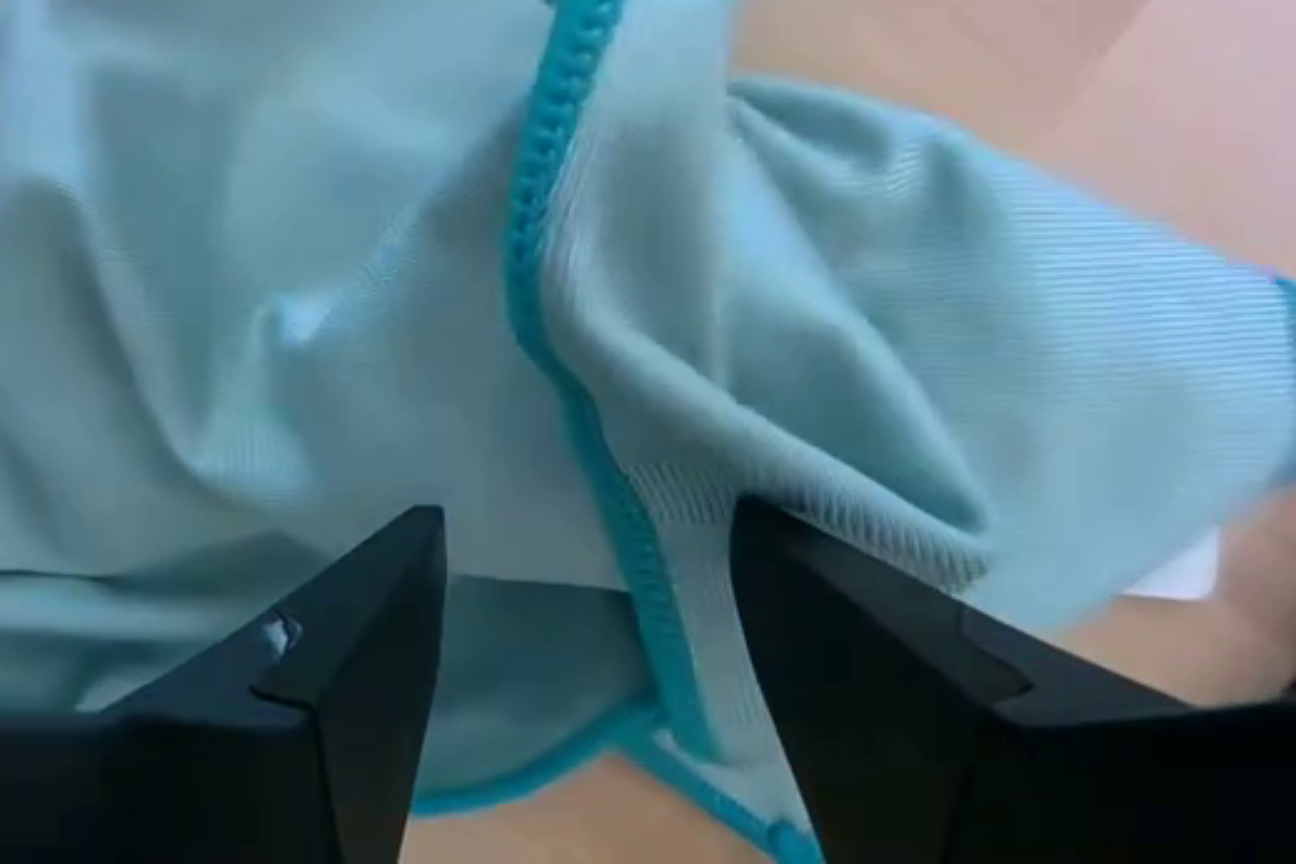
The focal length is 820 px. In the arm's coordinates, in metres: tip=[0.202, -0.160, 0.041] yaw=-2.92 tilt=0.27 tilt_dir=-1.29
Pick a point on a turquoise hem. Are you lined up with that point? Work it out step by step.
Turquoise hem: at (575, 363)
Going straight down, the gripper lands at: (610, 552)
Gap right in the image: about -0.005 m
Gap up in the image: about 0.026 m
Image right, in the arm's axes = (cos(yaw), sin(yaw)) = (cos(-2.92), sin(-2.92)) = (-0.976, -0.220)
Image up, in the arm's axes = (-sin(yaw), cos(yaw)) = (0.220, -0.976)
Move = gap right * image right + gap up * image up = -0.005 * (-0.976, -0.220) + 0.026 * (0.220, -0.976) = (0.011, -0.024) m
Goal = tip + move = (0.202, -0.160) + (0.011, -0.024) = (0.213, -0.184) m
Length of the move = sqrt(0.011^2 + (-0.024)^2) = 0.026 m
Lined up (within 0.02 m)? 0.026 >= 0.02, so no
